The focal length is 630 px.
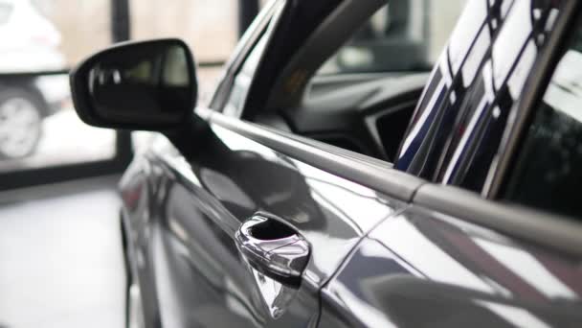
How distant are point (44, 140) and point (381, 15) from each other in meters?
3.28

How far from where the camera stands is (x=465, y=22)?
2.41 feet

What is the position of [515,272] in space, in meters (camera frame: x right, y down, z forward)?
(0.19, 0.09, 0.54)

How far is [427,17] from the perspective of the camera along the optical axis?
4590 millimetres

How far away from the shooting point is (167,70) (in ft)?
4.44

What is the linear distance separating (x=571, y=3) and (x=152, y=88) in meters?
0.91

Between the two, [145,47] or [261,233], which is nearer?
[261,233]

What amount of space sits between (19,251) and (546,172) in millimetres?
3766

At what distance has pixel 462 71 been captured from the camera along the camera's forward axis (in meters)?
0.72

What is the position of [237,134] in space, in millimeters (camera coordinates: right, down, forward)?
(-105, -57, 1248)

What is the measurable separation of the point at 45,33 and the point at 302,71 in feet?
15.9

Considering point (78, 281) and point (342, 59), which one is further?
point (342, 59)

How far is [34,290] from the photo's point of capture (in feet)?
10.9

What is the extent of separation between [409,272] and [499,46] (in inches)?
10.3

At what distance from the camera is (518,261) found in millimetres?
546

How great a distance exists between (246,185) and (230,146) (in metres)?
0.19

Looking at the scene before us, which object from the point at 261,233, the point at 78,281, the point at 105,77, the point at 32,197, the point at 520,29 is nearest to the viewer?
the point at 520,29

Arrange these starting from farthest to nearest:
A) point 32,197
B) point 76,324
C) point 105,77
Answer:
point 32,197
point 76,324
point 105,77

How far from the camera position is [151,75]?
52.2 inches

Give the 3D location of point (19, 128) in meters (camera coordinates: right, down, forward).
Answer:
(-2.48, -0.32, 5.79)

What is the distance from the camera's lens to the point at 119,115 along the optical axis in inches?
50.5

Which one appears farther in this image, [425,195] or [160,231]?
[160,231]

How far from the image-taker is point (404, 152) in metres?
0.81
